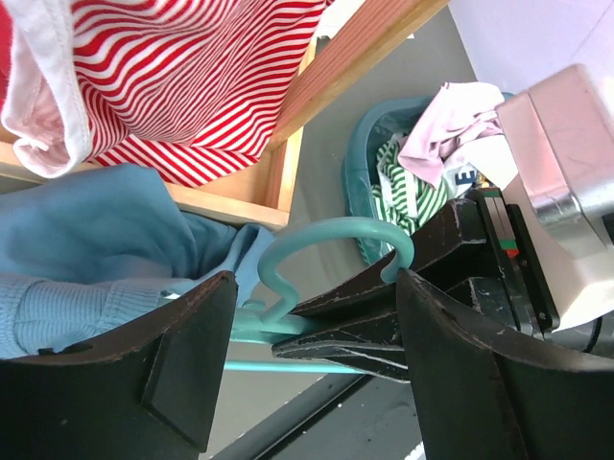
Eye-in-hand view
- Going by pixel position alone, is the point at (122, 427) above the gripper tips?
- no
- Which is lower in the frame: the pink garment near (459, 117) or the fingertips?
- the fingertips
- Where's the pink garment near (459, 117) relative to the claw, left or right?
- right
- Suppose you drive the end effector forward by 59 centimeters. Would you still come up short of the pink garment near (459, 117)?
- no
